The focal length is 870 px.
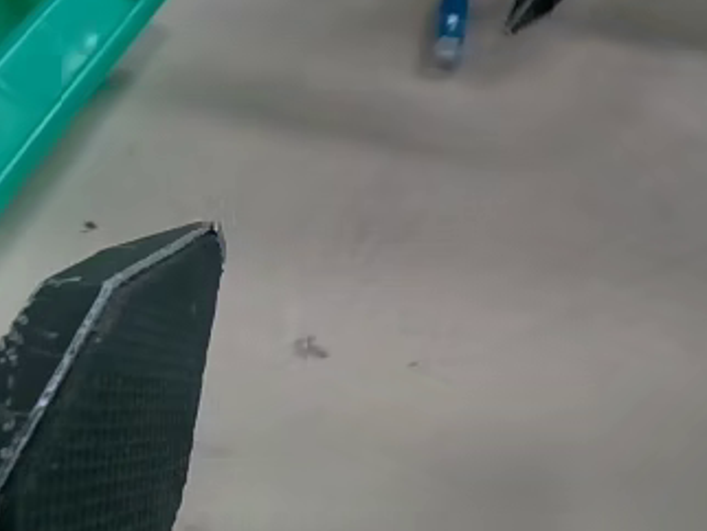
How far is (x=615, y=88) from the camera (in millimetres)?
282

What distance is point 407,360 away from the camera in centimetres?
22.1

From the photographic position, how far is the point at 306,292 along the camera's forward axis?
0.237m

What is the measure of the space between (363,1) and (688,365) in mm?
180

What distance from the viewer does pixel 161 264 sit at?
3.36 inches

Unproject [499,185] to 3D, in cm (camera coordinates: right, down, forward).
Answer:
(4.4, -2.4, 25.7)

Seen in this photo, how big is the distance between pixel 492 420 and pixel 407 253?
0.056 metres

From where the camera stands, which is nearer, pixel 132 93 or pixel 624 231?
pixel 624 231

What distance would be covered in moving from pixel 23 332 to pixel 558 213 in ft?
0.649

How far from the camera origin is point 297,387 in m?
0.219

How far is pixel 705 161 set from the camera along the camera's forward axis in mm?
261

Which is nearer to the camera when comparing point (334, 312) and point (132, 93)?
point (334, 312)

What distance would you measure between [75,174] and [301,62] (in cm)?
8.3

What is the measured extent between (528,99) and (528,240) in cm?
6.1

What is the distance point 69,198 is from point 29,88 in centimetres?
3.4

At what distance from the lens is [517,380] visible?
215 mm

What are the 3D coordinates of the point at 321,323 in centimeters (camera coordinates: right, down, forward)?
(-0.8, 1.5, 23.0)

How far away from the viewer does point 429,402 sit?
213mm

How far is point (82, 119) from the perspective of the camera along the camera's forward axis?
286 mm

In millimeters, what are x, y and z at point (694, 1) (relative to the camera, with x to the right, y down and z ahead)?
(129, -100, 311)
